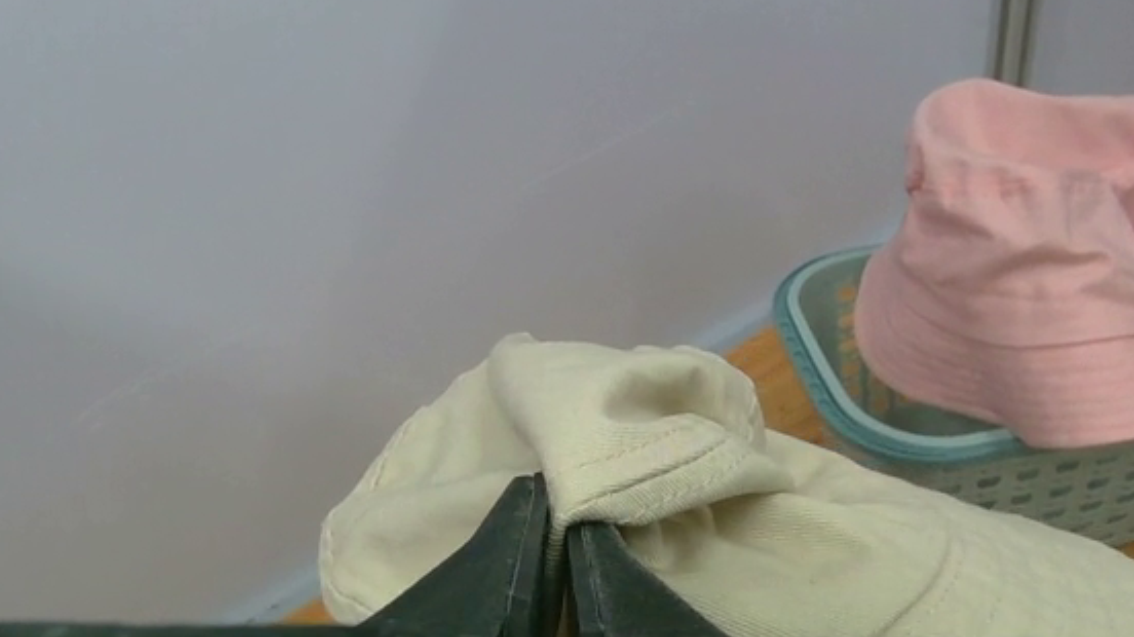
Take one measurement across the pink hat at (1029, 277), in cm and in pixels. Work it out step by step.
Actual span ≈ 18.7 cm
Edge pixels: (1029, 91), (1029, 442)
Apparent span = 442 - 91 = 351 px
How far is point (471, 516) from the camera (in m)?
0.140
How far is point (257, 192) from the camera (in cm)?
52.7
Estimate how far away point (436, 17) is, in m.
0.524
